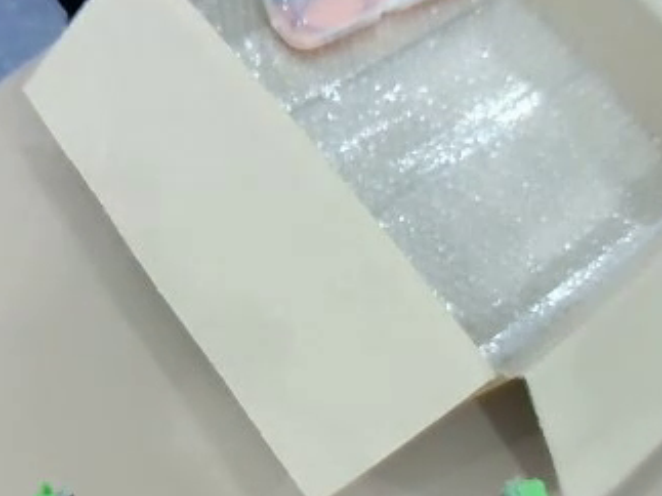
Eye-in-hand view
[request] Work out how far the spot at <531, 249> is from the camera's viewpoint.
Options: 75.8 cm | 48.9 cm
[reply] 48.9 cm
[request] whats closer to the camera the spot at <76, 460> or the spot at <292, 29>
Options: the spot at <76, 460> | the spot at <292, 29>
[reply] the spot at <76, 460>
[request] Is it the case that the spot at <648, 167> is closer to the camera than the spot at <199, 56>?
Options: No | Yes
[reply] No
